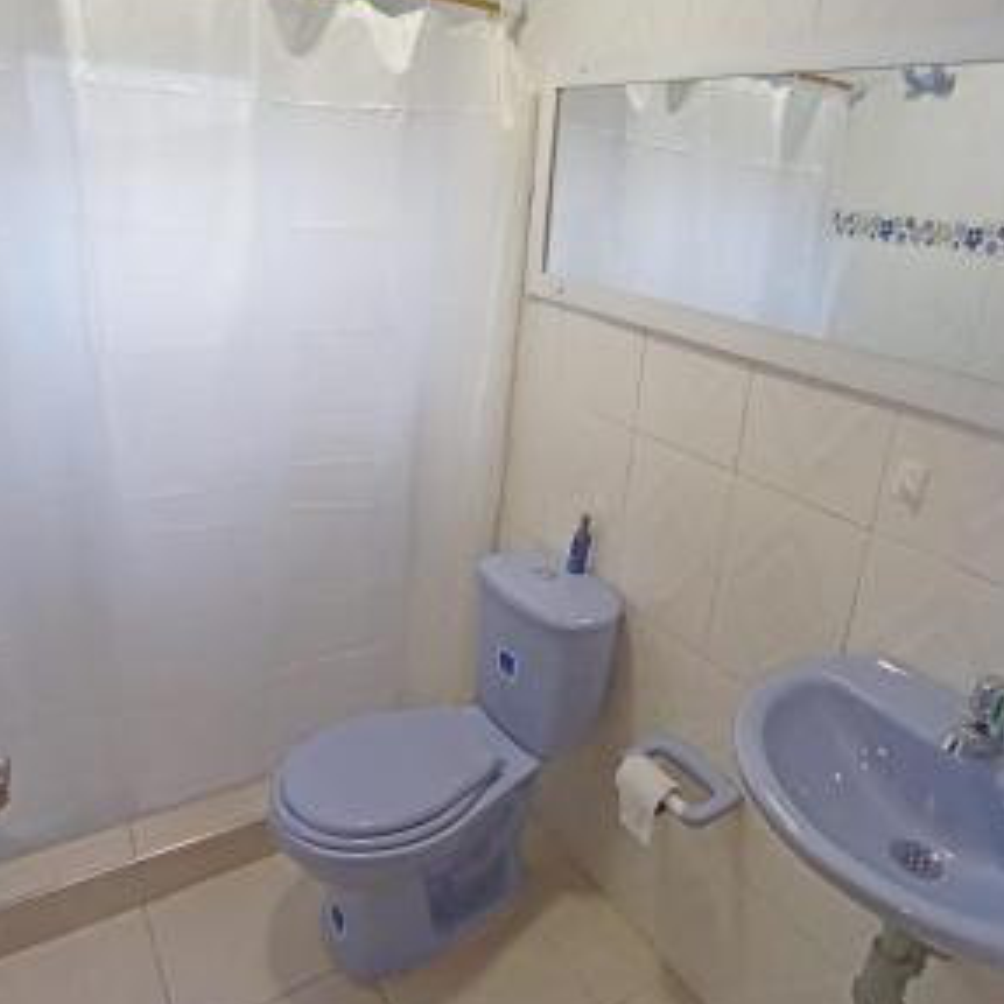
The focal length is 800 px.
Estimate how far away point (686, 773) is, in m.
1.401
